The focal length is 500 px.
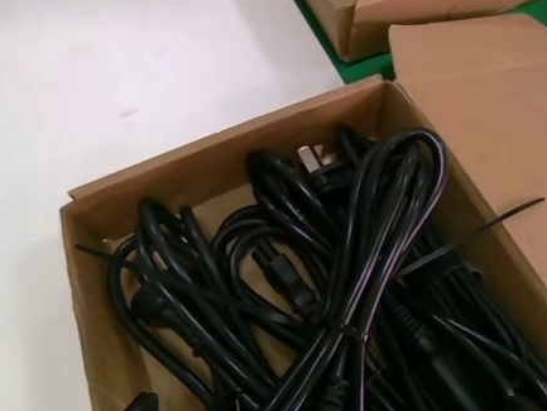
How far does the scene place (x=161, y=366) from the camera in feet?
0.869

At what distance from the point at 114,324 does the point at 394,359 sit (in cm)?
13.8

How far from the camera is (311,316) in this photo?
9.81 inches

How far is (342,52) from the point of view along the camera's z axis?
0.338 m

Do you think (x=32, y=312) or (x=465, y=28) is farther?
(x=465, y=28)

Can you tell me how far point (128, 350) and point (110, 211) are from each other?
73mm

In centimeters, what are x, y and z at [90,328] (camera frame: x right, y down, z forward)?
(-8.0, 5.4, 22.3)

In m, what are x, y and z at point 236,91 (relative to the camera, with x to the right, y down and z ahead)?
(-0.025, -0.078, 0.339)

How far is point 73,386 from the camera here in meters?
0.265

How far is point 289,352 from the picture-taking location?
0.259 meters

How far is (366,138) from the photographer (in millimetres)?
298

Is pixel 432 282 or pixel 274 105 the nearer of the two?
pixel 432 282

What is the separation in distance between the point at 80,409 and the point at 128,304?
0.057 m

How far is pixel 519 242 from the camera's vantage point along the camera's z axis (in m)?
0.229

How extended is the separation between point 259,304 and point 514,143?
0.164 m

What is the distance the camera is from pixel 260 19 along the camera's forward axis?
1.201ft

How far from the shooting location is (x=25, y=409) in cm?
26.1

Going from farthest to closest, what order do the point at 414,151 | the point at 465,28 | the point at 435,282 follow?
the point at 465,28
the point at 435,282
the point at 414,151

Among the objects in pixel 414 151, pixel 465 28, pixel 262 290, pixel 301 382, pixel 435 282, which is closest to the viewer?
pixel 301 382

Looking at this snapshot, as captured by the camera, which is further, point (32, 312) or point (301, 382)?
point (32, 312)

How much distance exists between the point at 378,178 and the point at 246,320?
0.097 meters

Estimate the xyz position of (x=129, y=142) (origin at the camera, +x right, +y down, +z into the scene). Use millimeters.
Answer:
(-93, -41, 327)

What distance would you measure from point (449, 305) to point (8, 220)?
0.847 feet
